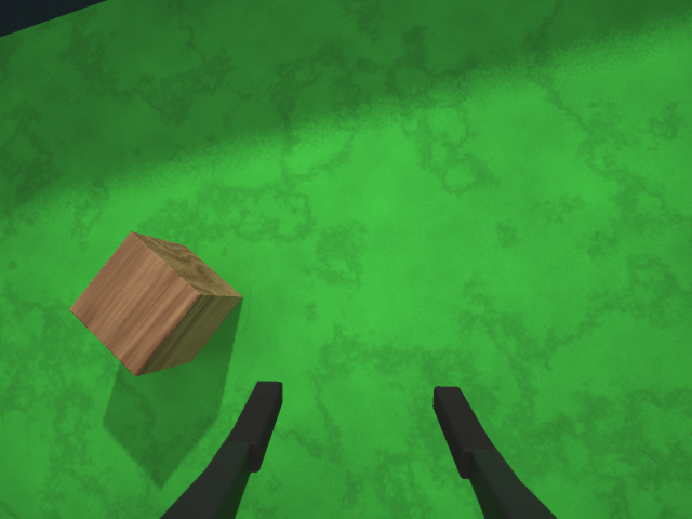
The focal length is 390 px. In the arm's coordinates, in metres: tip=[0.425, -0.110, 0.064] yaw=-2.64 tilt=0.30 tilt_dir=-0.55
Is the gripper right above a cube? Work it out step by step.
Cube: at (155, 304)
Where the gripper would land: (371, 370)
Offset right in the picture ≈ -0.080 m
Offset up in the picture ≈ 0.027 m
Picture right, in the arm's axes = (cos(yaw), sin(yaw)) = (cos(-2.64), sin(-2.64)) = (-0.877, -0.481)
Picture up, in the arm's axes = (-sin(yaw), cos(yaw)) = (0.481, -0.877)
Move = offset right · picture right + offset up · picture up = -0.080 · (-0.877, -0.481) + 0.027 · (0.481, -0.877) = (0.083, 0.015) m
Goal = tip + move = (0.425, -0.110) + (0.083, 0.015) = (0.508, -0.095) m
Distance to move = √(0.083² + 0.015²) = 0.084 m
Lined up (within 0.02 m)? 0.084 ≥ 0.02, so no
